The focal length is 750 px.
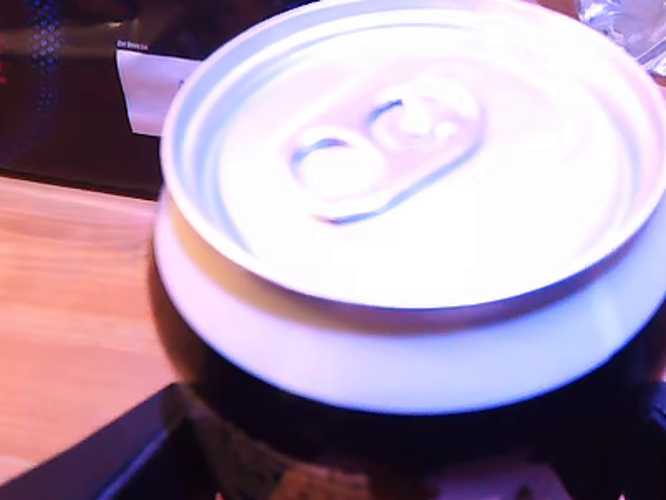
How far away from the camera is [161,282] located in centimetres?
8.8

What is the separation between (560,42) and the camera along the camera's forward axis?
0.320 feet

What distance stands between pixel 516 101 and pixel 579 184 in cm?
1.6

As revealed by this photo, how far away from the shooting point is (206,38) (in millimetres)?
275

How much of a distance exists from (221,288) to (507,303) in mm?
30

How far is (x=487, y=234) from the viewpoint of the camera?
3.09 inches

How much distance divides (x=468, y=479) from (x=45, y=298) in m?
0.249

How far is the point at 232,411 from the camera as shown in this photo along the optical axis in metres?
0.082

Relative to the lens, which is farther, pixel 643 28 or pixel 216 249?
pixel 643 28

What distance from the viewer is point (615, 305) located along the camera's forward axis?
7.7 cm

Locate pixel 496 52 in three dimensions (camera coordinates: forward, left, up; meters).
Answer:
(0.100, -0.022, 0.027)

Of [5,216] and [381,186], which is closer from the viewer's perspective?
[381,186]

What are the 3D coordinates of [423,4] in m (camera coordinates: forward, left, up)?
(0.104, -0.013, 0.035)

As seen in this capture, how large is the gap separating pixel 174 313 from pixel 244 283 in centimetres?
1.1

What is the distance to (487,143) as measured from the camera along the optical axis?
0.088 m

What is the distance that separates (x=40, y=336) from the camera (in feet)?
0.924

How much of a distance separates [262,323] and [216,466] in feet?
0.098

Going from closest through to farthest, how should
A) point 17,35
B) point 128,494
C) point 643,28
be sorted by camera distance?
point 128,494 < point 17,35 < point 643,28

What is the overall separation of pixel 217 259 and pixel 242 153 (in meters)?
0.016

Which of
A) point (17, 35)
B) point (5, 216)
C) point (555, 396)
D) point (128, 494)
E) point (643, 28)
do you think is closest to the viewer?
point (555, 396)

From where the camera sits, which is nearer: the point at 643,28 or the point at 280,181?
the point at 280,181

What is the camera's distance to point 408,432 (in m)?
0.073

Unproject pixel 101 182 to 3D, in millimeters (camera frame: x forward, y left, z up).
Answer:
(336, 99, 29)
